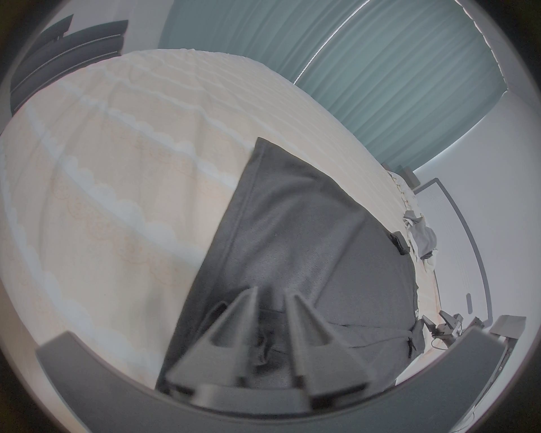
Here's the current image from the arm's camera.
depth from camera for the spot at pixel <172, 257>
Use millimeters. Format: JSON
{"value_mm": 85}
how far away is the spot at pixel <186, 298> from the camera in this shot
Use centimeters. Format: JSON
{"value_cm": 7.9}
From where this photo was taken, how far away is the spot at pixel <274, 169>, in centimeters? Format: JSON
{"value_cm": 17.2}
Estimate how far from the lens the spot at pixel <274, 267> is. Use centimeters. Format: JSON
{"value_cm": 12.1}
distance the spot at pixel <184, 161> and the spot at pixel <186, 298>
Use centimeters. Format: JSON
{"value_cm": 11.1}
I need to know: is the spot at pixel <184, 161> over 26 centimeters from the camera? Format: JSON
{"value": false}
